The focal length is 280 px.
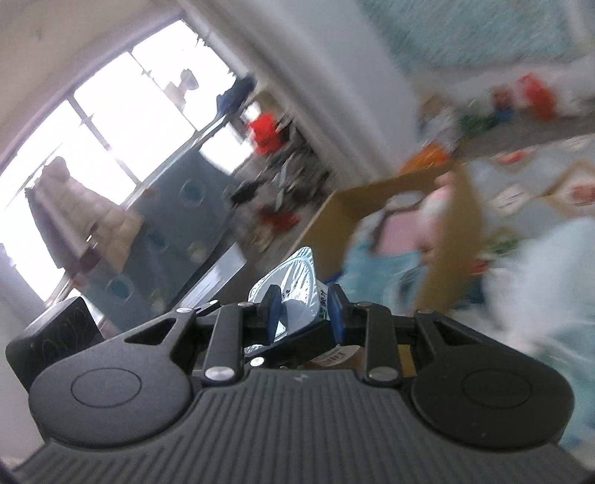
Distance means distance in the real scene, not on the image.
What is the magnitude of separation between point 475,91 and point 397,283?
1.598 metres

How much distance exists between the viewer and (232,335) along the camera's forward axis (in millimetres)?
74

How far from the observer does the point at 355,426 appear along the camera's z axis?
1.70 inches

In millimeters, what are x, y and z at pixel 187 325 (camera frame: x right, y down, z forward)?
(-35, 28, 77)

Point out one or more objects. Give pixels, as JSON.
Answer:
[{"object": "blurred pale plastic bag", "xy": [539, 283]}, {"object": "bright window", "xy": [111, 123]}]

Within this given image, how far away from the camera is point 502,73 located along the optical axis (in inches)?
41.82

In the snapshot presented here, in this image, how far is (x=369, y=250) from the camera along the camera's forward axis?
486 millimetres

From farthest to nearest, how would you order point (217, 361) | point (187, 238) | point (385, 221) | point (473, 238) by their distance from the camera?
point (187, 238)
point (385, 221)
point (473, 238)
point (217, 361)

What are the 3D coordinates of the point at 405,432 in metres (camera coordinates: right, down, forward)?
(0.020, 0.038, 0.040)

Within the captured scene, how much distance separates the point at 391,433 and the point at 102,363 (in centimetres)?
6.9

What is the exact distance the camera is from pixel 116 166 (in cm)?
226.7

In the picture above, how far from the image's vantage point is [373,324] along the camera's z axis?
3.22 inches

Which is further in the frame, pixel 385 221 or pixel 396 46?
pixel 396 46

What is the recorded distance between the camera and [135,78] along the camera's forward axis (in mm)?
2208

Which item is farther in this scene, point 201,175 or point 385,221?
point 201,175

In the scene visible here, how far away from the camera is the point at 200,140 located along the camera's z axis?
2.638 m

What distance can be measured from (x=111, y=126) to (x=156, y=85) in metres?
0.643

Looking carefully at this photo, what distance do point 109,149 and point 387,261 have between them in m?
2.875
